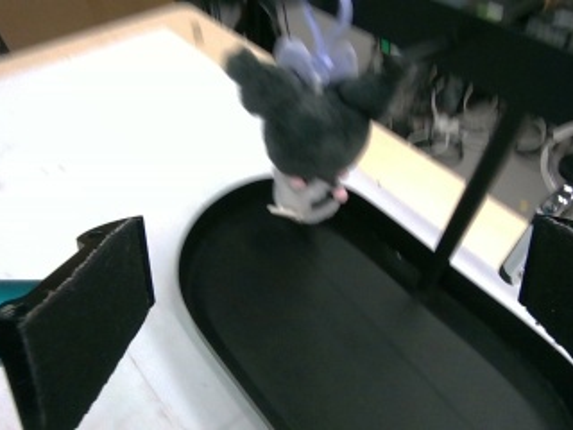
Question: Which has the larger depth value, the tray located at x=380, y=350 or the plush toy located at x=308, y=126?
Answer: the tray

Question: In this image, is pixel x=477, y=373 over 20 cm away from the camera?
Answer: yep

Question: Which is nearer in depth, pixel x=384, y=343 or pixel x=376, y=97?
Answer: pixel x=376, y=97

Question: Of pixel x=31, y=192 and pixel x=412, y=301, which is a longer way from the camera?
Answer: pixel x=31, y=192

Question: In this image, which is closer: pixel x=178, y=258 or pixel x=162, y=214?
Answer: pixel x=178, y=258

